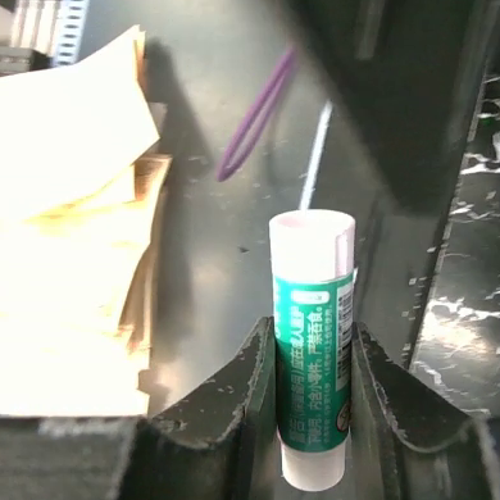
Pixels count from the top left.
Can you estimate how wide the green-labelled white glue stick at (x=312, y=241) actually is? Roughly 1.7 cm.
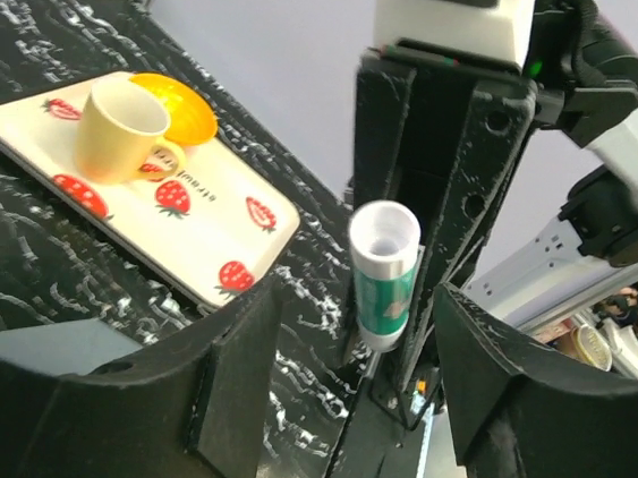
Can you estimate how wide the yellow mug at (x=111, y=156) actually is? Roughly 9.6 cm.
